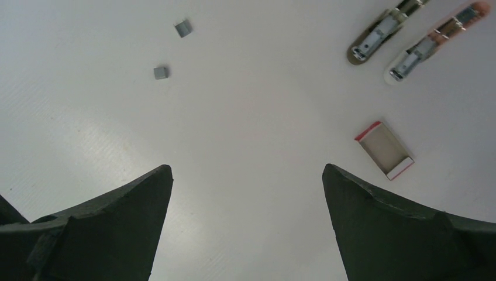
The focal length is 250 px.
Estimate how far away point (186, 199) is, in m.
0.323
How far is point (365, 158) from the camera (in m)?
0.316
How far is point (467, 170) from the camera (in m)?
0.316
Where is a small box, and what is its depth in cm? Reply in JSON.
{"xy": [378, 140], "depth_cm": 31.2}
